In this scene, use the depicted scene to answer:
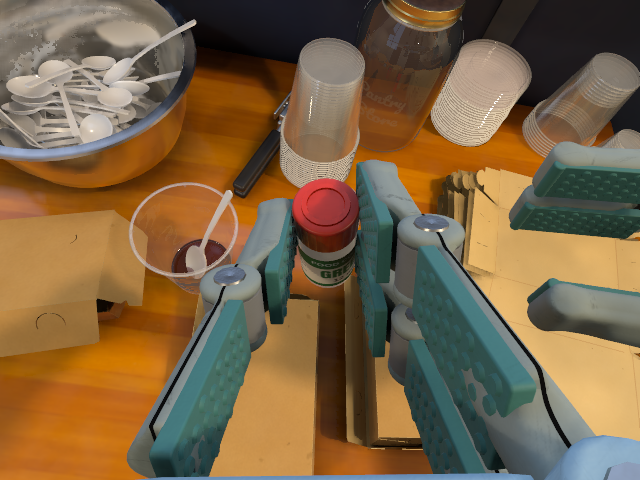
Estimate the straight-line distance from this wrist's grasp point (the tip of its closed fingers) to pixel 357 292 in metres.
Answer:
0.315

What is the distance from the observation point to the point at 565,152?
0.138 m

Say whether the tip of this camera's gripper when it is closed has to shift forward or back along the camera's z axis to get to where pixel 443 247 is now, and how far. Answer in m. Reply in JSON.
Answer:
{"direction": "back", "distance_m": 0.048}

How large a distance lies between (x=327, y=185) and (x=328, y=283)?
1.86 inches

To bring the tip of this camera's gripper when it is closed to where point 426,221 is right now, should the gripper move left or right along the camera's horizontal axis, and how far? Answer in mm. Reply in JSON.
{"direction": "right", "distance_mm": 22}

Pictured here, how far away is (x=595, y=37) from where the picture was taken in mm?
500

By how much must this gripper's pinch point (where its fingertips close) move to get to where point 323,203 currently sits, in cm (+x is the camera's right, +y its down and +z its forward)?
(-0.1, -1.3, 0.0)

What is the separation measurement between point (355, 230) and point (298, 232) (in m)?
0.019

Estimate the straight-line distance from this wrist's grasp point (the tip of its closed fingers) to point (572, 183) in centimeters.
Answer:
9.3

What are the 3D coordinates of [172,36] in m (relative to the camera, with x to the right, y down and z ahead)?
(-0.155, -0.214, 0.416)

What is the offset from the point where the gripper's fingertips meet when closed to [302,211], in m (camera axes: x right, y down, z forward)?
(-0.008, -0.010, -0.002)

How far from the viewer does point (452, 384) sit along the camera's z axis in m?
0.070

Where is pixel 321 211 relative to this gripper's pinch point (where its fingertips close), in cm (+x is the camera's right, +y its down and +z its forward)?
(-0.2, -1.0, -0.1)

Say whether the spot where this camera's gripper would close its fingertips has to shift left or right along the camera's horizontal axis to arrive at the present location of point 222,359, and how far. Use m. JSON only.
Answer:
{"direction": "left", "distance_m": 0.021}

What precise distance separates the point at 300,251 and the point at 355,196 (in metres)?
0.032

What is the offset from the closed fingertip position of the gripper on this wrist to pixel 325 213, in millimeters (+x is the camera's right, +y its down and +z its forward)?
(0, -10, -2)

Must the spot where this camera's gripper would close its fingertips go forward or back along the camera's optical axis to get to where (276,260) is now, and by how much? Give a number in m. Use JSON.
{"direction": "back", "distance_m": 0.026}

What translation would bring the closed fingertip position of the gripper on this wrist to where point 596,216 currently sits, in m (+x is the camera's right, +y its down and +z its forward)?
(0.108, -0.011, 0.028)

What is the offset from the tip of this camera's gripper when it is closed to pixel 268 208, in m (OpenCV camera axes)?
(-0.020, -0.012, 0.002)

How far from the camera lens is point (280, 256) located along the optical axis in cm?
10.6
